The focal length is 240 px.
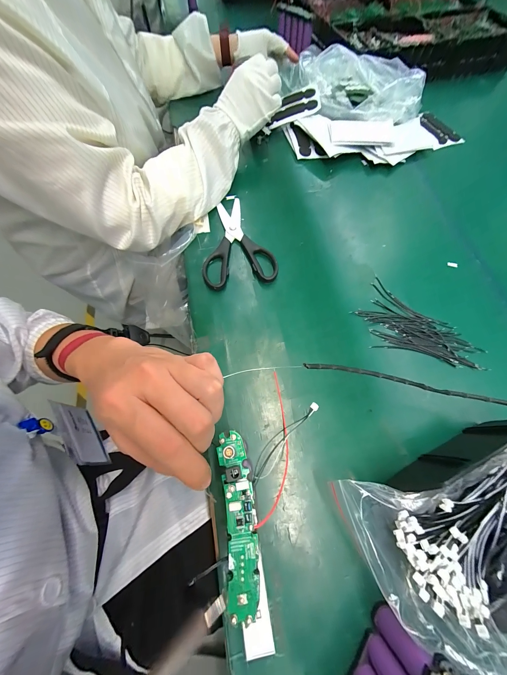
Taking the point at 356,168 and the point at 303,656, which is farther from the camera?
the point at 356,168

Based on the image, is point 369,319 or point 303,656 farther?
point 369,319

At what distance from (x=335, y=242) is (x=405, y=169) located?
0.777 ft

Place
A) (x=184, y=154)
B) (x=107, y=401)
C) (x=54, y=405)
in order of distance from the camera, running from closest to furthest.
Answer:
(x=107, y=401)
(x=54, y=405)
(x=184, y=154)

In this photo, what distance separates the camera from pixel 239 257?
0.381 meters

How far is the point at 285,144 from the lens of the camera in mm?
472

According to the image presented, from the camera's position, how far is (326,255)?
0.380 metres

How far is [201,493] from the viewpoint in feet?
1.183

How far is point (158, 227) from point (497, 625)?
544 mm

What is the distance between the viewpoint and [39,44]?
0.792 ft

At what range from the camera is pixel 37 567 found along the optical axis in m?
0.220

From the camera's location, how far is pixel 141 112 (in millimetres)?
430

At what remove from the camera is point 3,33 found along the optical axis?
0.222 meters

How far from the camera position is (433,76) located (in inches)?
22.48

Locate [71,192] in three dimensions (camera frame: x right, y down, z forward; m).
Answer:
(-0.224, -0.179, 0.293)

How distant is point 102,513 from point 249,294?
1.216ft

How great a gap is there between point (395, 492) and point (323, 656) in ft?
0.529

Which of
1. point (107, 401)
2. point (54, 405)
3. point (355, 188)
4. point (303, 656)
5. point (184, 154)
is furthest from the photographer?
point (355, 188)

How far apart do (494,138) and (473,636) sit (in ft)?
2.584

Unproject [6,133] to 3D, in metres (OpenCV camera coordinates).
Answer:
(-0.255, -0.211, 0.246)

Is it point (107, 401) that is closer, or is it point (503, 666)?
point (107, 401)

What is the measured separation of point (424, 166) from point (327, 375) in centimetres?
47.9

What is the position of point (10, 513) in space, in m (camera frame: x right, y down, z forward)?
(-0.219, 0.159, 0.215)
